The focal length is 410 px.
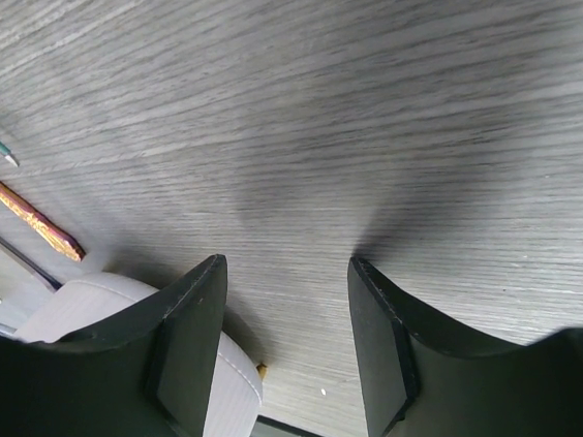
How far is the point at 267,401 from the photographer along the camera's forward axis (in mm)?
330

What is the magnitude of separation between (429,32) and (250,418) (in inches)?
8.64

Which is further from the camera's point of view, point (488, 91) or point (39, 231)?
point (39, 231)

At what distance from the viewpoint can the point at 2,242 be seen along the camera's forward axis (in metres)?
0.33

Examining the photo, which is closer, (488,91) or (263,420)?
(488,91)

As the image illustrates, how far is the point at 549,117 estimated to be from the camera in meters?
0.09

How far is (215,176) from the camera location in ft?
0.49

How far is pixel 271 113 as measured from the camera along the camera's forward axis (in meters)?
0.12

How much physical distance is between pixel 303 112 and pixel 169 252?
0.13 m

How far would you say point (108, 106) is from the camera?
0.15 meters

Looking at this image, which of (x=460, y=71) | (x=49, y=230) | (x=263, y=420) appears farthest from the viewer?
(x=263, y=420)

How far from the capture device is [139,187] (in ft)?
0.58

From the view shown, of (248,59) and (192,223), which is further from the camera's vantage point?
(192,223)

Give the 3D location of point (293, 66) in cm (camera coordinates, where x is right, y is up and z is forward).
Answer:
(0.0, 3.9, 10.3)

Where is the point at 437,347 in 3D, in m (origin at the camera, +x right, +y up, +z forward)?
(0.023, -0.020, 0.063)

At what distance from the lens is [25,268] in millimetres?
341

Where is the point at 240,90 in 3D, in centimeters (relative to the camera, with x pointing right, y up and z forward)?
(-1.5, 3.7, 11.5)

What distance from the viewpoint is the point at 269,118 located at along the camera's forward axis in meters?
0.12

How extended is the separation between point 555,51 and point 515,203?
0.04 meters

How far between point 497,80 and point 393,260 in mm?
72

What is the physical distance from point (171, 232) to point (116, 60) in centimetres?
8.8

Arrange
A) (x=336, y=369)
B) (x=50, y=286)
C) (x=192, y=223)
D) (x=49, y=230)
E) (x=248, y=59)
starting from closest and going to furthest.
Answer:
(x=248, y=59) < (x=192, y=223) < (x=336, y=369) < (x=49, y=230) < (x=50, y=286)

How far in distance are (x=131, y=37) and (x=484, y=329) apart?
15.3 cm
